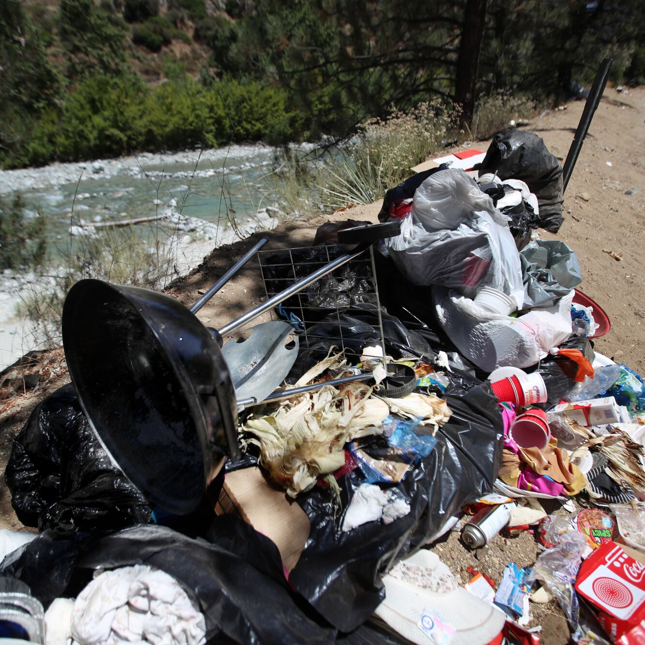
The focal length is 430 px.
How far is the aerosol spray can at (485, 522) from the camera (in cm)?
161.1
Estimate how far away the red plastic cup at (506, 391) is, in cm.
203.9
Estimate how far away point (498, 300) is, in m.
2.270
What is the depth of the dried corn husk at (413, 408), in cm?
173.1
